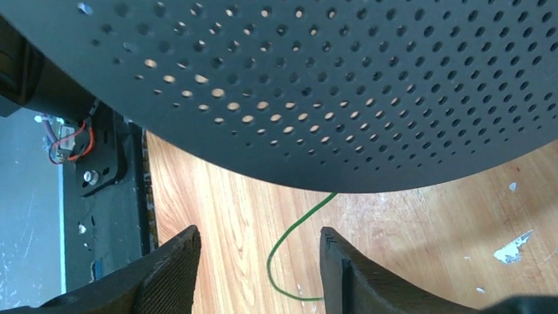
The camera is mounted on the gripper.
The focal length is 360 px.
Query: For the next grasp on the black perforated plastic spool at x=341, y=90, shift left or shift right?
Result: In the photo, the black perforated plastic spool at x=341, y=90 is found to the right of the gripper.
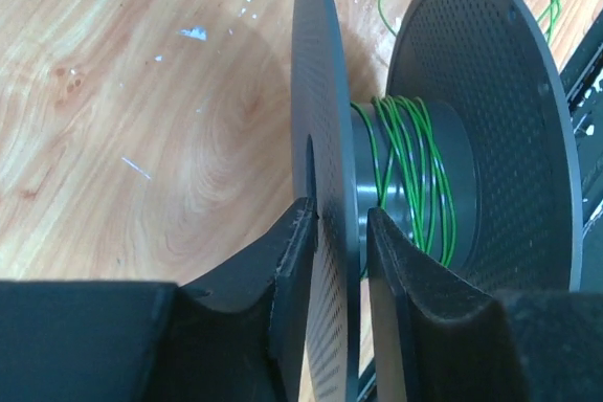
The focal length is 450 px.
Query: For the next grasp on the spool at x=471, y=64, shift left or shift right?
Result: In the photo, the spool at x=471, y=64 is found to the right of the gripper.
